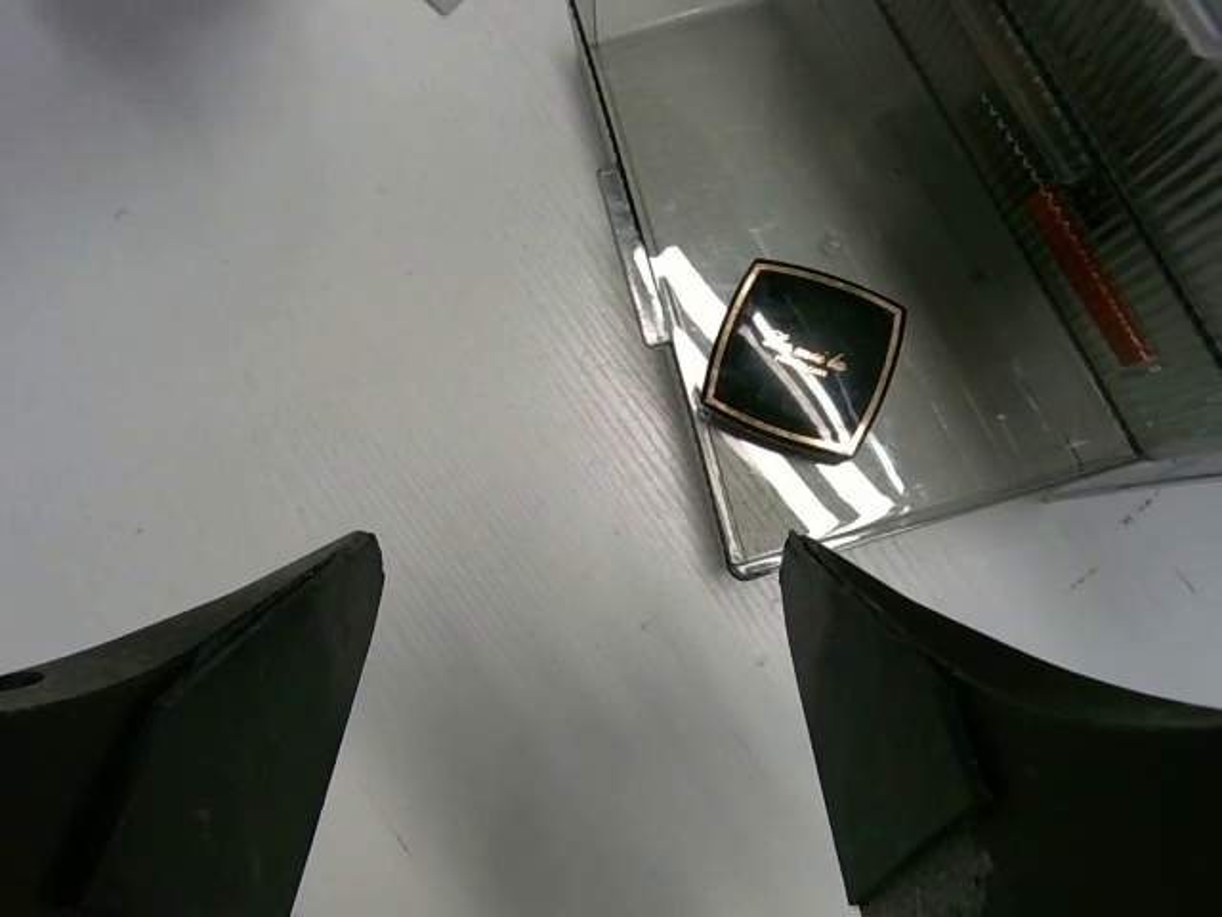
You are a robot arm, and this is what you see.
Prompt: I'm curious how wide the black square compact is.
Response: Best guess: 0.065 metres.

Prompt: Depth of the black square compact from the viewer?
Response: Close to 0.282 metres.

